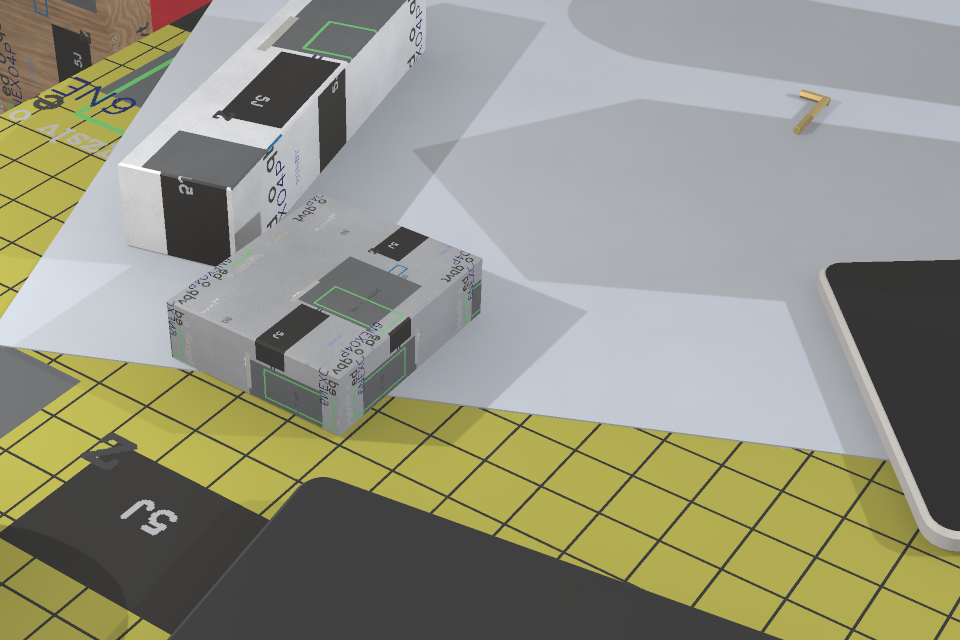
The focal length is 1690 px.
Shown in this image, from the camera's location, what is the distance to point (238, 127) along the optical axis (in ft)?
2.08

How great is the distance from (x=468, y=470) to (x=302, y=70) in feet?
0.69

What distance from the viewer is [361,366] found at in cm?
54.4

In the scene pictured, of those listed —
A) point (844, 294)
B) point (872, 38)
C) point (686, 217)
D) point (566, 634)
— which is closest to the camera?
point (566, 634)

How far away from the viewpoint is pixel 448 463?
1.775 ft

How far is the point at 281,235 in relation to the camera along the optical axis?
0.60m

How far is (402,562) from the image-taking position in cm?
48.8

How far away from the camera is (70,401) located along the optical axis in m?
0.56

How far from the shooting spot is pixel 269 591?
47.7 centimetres

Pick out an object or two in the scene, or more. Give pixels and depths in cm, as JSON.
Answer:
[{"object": "hex key", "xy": [814, 110], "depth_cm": 72.6}]

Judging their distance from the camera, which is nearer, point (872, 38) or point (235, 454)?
point (235, 454)

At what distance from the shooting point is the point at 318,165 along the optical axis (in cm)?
67.3

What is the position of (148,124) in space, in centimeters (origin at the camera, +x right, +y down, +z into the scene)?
(-13.9, -8.2, 70.6)

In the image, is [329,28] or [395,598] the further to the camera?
[329,28]

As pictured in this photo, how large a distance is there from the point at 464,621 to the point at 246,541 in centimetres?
7.9

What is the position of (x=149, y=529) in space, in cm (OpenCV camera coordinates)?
(-10.0, 6.4, 51.2)

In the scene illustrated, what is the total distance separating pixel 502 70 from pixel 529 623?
0.34 meters

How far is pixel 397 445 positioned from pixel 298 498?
0.164 feet
